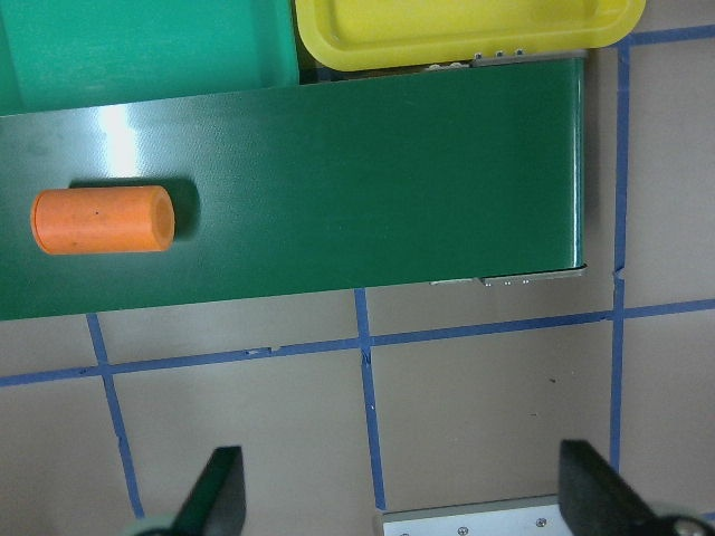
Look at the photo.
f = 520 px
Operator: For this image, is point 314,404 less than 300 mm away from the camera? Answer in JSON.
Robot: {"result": false}
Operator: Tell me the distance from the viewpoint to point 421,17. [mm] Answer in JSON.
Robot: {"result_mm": 416}
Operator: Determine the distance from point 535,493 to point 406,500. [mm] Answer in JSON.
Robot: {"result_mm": 133}
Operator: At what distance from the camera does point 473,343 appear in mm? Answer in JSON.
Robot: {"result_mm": 490}
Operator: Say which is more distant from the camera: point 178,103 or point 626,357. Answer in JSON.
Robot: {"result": "point 626,357"}
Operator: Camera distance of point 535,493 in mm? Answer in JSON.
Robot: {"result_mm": 532}
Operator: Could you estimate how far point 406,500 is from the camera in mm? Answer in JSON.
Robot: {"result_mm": 531}
